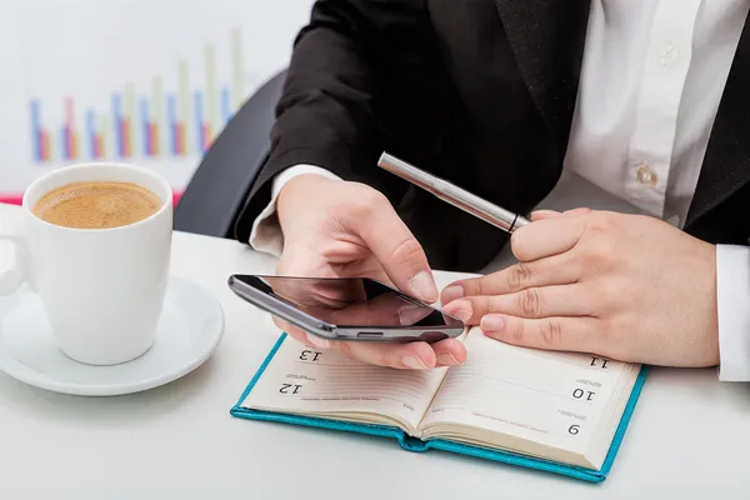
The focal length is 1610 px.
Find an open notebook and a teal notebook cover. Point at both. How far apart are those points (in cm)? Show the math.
Open notebook: pixel (460, 404), depth ≈ 82.4 cm
Teal notebook cover: pixel (444, 443), depth ≈ 81.1 cm
Gap in the image plane ≈ 2.0 cm
Depth gap = 82.4 - 81.1 = 1.3 cm
Straight-line distance = √(gap in the image plane² + depth gap²) = √(2.0² + 1.3²) = 2.4 cm
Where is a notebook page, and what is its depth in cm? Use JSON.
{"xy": [530, 393], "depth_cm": 83.6}
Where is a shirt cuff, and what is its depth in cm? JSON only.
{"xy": [269, 218], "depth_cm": 99.7}
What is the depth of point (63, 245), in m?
0.810
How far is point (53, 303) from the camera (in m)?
0.838
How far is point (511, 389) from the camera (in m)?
0.839
